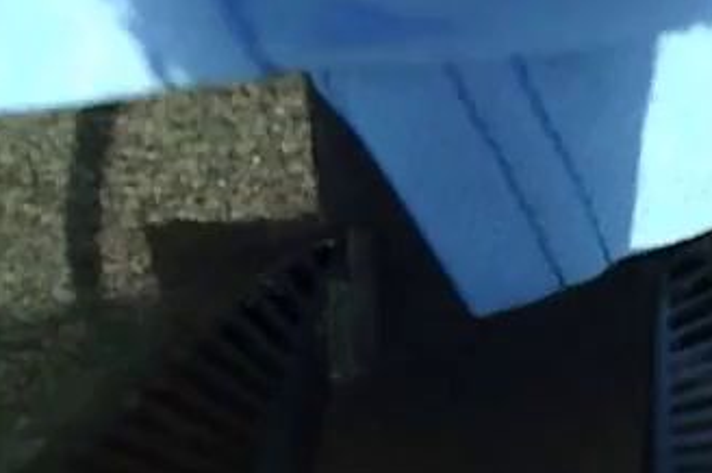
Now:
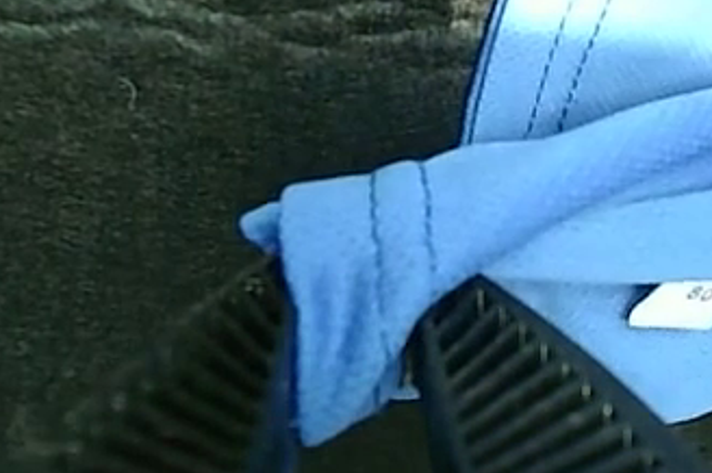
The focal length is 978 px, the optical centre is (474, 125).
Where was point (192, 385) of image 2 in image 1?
on the gripper
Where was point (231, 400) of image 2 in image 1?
on the gripper
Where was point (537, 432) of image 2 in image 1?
on the gripper
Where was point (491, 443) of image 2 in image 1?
on the gripper
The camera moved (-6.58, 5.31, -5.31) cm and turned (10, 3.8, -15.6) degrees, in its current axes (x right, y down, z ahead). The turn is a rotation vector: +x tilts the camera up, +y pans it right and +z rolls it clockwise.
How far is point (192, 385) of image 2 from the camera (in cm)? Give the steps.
In image 1: it moves with the camera, so can't triangulate
Depth: about 9.8 cm
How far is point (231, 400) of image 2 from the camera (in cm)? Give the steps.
In image 1: it moves with the camera, so can't triangulate
Depth: about 9.9 cm
